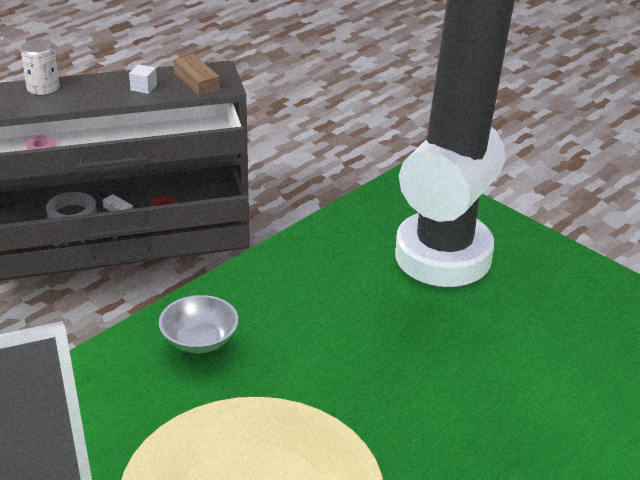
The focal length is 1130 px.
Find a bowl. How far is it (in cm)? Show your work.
Position in the image: (198, 323)
Edges: (159, 324), (236, 324)
Size in the image = 236 − 159 = 77 px
Physical size ≈ 8.1 cm
Distance from the camera = focal length × physical size ÷ size in the image = 1130 × 8.1 ÷ 77 = 118.9 cm
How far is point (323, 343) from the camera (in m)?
1.202
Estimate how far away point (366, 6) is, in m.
4.061
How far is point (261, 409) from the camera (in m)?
1.100
